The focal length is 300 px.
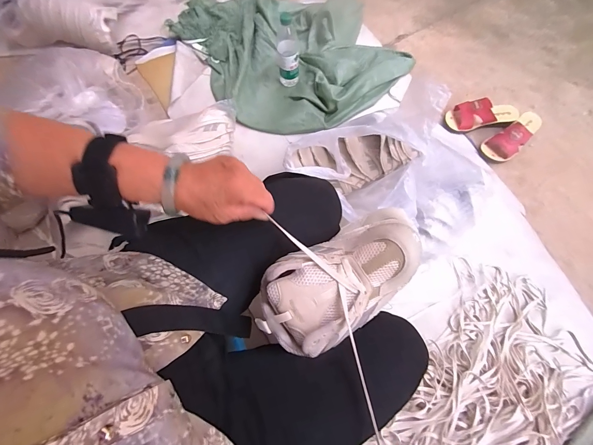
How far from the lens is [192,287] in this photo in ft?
1.187

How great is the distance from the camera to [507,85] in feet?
3.375

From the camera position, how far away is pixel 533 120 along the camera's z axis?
3.049 feet

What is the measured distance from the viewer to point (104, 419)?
0.176m

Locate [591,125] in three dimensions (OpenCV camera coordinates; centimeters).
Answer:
(97.5, -32.1, 99.4)

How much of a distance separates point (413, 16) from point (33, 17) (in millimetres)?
1301

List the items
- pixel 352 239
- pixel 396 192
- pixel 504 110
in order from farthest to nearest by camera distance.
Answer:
pixel 504 110 → pixel 396 192 → pixel 352 239

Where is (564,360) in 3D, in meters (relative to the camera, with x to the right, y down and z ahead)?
(0.666, 0.343, 0.748)

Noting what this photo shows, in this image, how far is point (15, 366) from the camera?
6.13 inches

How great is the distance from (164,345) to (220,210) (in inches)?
5.41

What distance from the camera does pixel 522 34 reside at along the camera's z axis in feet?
3.645

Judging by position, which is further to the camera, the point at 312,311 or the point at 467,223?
the point at 467,223

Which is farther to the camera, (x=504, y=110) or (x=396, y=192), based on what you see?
(x=504, y=110)

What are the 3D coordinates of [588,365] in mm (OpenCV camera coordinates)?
(727, 357, 749)

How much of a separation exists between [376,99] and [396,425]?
90.2cm

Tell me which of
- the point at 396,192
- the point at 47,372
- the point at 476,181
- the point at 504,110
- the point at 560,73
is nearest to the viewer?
the point at 47,372

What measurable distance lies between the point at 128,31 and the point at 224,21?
376 mm

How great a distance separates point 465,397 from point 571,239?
1.836ft

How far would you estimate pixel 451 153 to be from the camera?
581 mm

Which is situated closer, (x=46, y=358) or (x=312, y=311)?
(x=46, y=358)

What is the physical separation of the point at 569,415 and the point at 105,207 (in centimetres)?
103.5

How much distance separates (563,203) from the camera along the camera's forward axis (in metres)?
0.870

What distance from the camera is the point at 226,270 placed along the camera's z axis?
1.304ft
